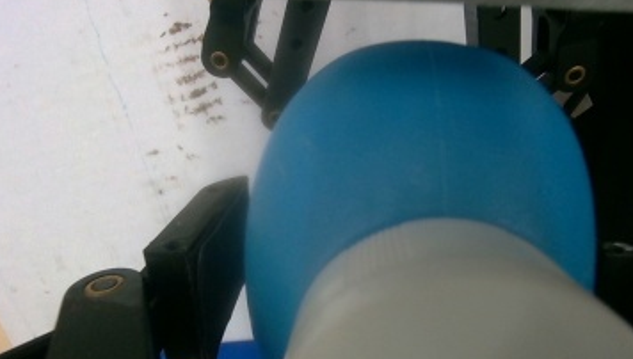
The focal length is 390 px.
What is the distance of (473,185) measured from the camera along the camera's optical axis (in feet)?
0.24

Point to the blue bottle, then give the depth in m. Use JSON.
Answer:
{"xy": [420, 191], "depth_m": 0.073}

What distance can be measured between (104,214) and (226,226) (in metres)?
0.27

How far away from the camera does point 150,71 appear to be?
11.27 inches

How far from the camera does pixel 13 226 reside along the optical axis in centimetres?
34.3

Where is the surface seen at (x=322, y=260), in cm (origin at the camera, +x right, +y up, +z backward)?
(0.1, -1.6, -7.5)

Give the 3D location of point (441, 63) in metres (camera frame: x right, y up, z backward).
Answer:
(0.028, 0.026, -0.086)

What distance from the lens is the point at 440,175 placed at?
7.4cm

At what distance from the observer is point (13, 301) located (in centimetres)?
36.9

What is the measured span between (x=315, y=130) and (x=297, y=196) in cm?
1.5

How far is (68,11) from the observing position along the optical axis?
0.28m

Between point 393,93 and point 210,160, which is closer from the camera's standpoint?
point 393,93

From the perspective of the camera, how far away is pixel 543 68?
104 millimetres

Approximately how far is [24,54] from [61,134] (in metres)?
0.06

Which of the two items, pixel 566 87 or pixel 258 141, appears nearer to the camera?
pixel 566 87

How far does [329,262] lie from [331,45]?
21.8 centimetres

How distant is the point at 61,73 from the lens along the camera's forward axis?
297 millimetres

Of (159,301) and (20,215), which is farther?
(20,215)
